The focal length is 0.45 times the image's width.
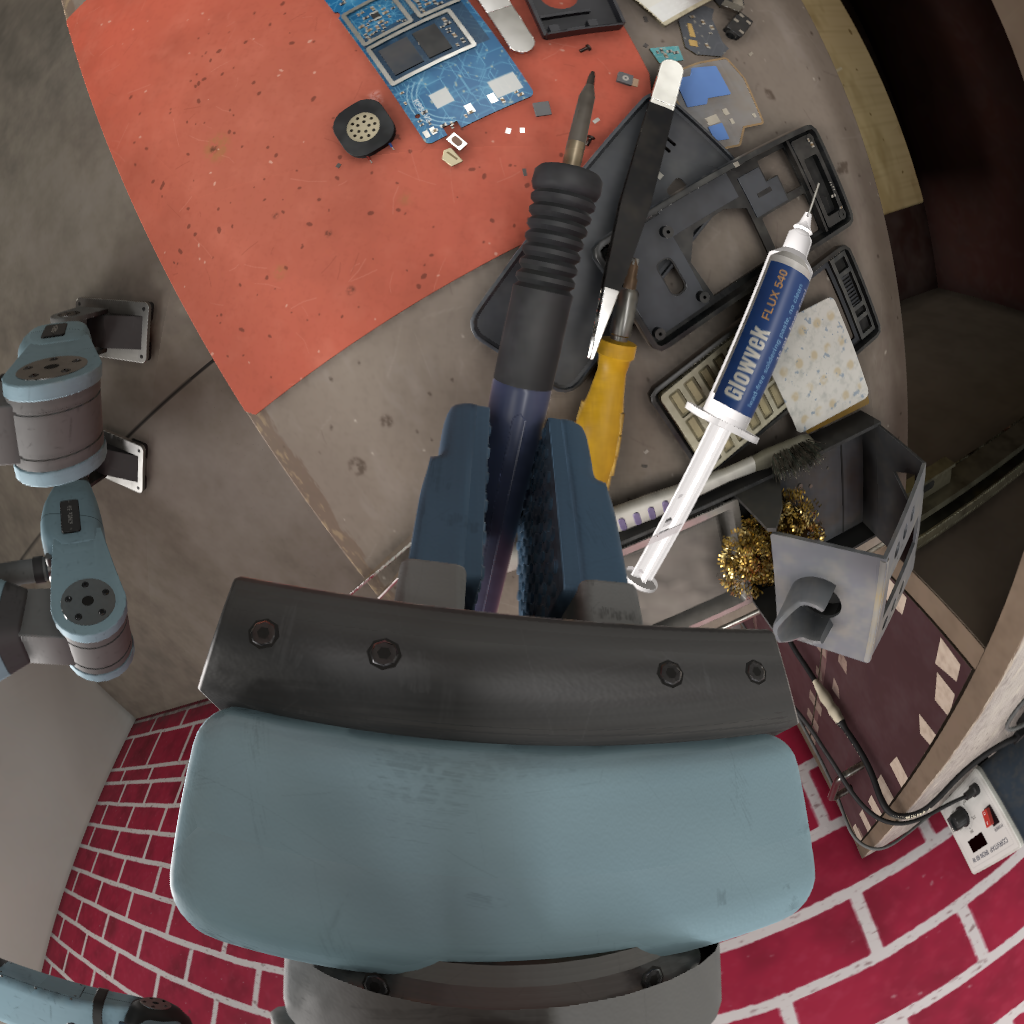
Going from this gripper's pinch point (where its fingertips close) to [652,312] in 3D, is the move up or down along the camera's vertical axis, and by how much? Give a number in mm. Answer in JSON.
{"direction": "up", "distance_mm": 53}

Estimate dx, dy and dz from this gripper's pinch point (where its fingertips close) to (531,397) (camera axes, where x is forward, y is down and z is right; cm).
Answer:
(-1.8, -1.5, 0.7)

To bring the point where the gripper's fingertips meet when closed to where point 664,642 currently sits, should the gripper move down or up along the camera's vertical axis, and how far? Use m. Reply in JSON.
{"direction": "down", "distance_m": 0.035}

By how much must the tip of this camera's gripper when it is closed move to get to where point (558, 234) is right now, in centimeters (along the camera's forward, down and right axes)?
(-3.7, -5.0, 1.3)

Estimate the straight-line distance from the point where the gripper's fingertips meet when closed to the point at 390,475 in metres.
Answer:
0.058

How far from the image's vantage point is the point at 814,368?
0.496 feet

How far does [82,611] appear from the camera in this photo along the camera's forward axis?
45.1cm

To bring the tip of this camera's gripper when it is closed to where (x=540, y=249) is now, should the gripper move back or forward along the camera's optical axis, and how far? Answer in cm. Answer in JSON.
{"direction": "back", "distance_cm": 3.5}

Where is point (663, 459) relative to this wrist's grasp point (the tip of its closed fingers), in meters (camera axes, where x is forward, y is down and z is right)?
(0.043, -0.007, 0.061)

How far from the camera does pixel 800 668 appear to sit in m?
0.449

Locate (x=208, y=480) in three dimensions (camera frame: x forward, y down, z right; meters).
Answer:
(0.856, -0.068, -0.654)

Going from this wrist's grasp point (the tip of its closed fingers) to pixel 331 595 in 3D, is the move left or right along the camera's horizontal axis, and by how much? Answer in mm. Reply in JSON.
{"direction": "left", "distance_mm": 25}

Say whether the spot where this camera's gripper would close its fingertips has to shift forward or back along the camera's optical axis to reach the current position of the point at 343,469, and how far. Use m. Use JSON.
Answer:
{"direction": "forward", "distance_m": 0.036}

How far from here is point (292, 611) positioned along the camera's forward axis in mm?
61

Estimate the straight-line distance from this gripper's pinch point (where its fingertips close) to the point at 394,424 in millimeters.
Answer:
52

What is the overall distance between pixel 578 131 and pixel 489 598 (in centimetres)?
13.4

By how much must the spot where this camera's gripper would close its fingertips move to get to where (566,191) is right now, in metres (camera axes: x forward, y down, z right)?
(-0.042, -0.060, 0.014)

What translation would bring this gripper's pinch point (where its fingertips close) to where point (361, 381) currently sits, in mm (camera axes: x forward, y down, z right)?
(20, -32, -50)
